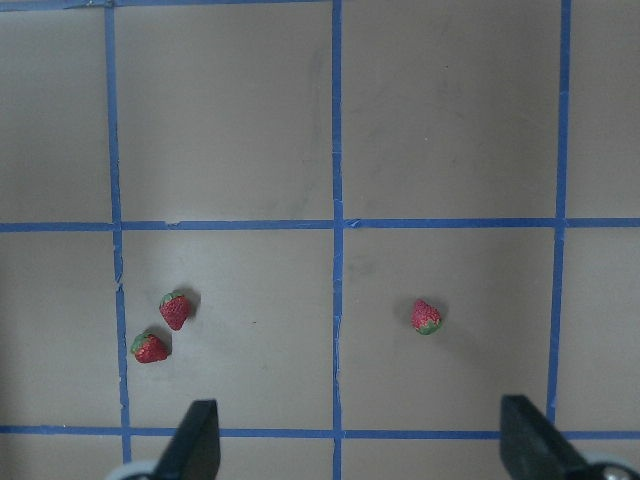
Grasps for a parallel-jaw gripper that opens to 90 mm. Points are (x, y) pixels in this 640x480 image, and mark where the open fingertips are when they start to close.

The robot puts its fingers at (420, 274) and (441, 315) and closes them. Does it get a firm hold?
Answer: No

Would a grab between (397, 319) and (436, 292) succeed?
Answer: No

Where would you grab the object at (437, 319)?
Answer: [[404, 329], [443, 302]]

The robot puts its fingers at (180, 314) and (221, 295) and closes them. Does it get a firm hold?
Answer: No

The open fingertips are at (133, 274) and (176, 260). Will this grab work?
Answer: No

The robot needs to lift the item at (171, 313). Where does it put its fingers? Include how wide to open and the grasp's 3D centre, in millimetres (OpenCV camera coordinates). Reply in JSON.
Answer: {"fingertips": [[157, 296], [199, 319]], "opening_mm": 52, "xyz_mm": [-156, 73, 508]}

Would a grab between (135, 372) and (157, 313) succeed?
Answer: Yes

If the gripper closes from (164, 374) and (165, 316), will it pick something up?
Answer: No

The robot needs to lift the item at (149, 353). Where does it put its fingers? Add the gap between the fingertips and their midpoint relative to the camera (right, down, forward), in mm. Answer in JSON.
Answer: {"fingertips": [[150, 366], [155, 324]], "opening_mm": 48, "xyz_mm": [-186, 115, 514]}

